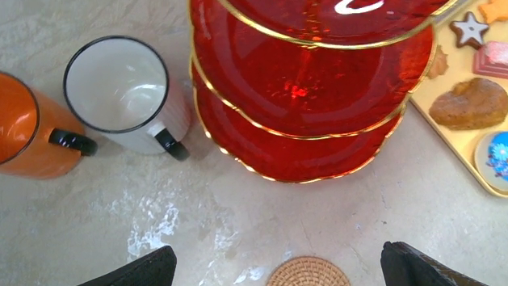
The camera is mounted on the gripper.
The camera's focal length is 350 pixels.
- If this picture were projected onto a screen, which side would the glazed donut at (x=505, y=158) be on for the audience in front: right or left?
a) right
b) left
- a
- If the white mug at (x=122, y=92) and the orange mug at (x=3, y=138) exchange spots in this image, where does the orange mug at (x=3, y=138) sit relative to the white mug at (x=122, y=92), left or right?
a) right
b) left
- a
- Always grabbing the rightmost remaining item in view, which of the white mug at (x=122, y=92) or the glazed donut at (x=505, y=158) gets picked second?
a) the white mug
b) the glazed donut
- a
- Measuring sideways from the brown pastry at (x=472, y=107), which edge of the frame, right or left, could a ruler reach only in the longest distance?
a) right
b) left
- b
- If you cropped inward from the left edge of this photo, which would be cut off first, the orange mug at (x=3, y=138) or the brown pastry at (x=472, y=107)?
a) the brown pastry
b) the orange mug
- b
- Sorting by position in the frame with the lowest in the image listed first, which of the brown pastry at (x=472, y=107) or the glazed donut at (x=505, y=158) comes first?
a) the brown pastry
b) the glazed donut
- b
